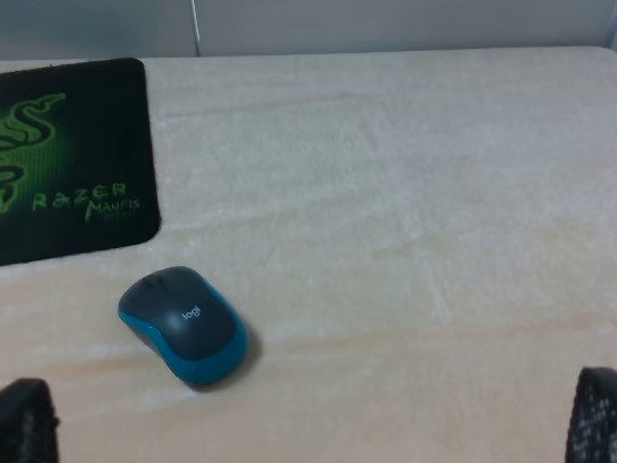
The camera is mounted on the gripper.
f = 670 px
- the mouse how wide
- It measures about 5.3cm.
